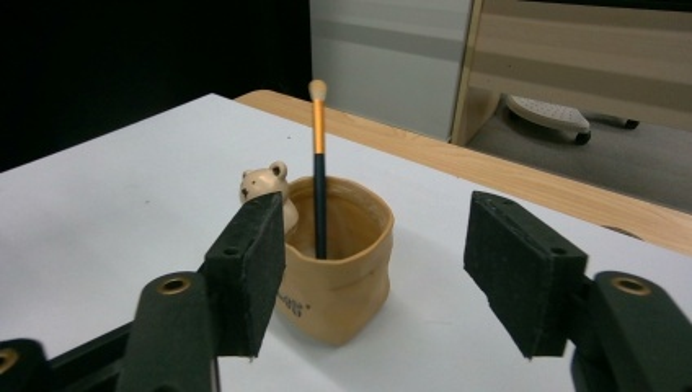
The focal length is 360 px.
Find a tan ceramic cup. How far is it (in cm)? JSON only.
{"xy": [335, 289], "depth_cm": 18.3}
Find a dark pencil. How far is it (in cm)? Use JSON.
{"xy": [320, 183], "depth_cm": 20.7}
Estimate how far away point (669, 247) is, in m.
0.301
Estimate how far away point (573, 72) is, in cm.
114.3
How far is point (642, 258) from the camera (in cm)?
26.7
